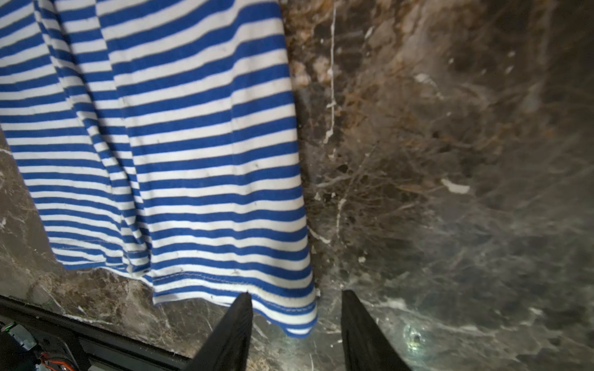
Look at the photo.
How much farther away does the surface at x=172, y=202 sit than the surface at x=314, y=181? Answer: Around 1.0 inches
Please compute the straight-line distance between the surface at x=309, y=31 and the surface at x=459, y=64. Answer: Around 2.1 inches
The surface at x=309, y=31 is how far from the camera? Answer: Around 3.2 inches
the depth at the surface at x=459, y=64? Answer: Around 2.8 inches
What's the distance to the surface at x=304, y=103 from the camera position? Answer: Around 3.5 inches
